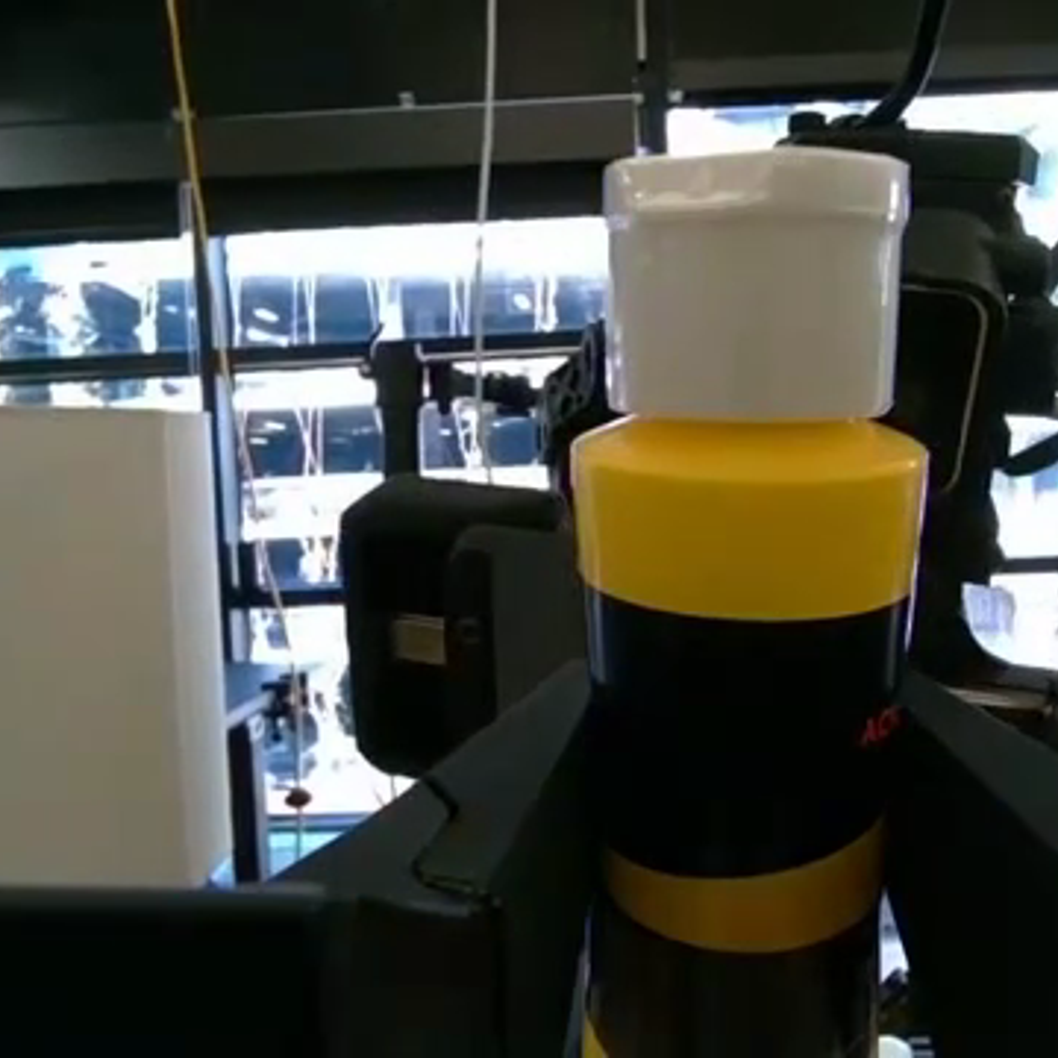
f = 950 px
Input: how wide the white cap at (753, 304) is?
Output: 24 mm.
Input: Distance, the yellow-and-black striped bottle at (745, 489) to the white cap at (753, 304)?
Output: 15 mm.
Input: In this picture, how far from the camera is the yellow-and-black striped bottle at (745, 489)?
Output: 76 mm.
